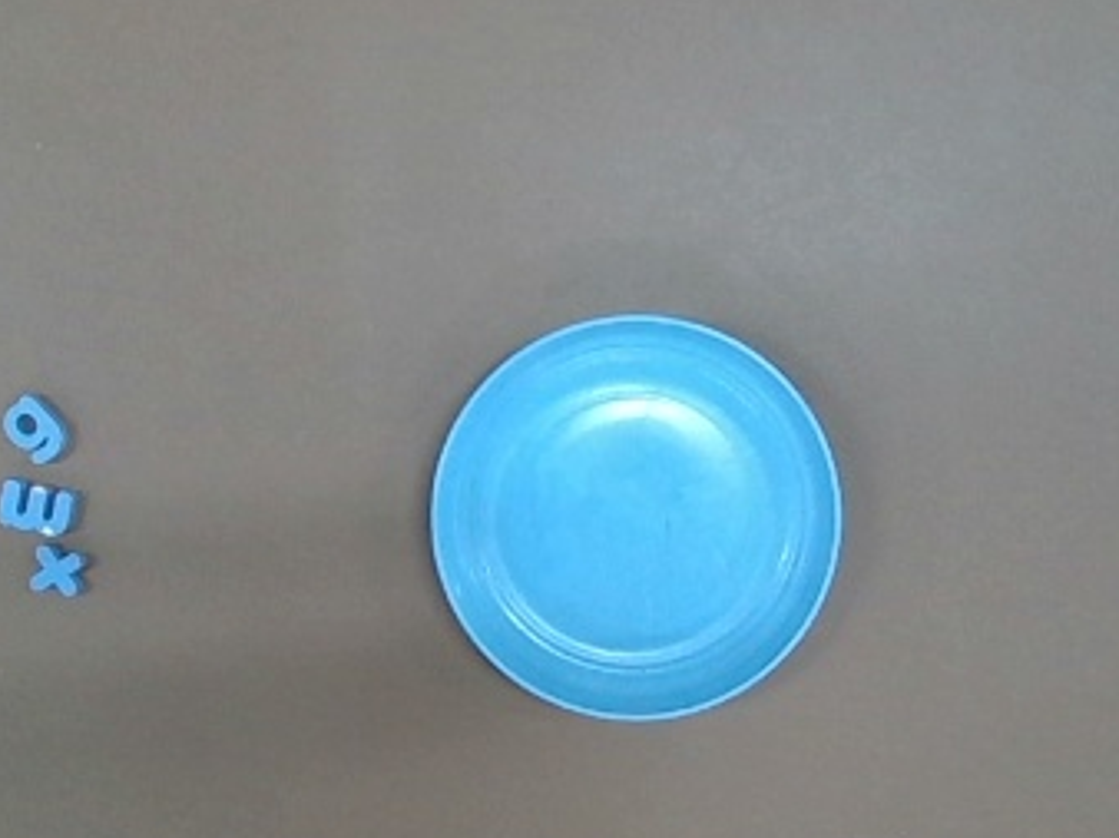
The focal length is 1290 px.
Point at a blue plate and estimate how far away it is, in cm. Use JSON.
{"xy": [633, 515], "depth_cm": 64.0}
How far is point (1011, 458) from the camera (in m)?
0.634
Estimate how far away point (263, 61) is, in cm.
63.7
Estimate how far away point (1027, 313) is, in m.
0.629
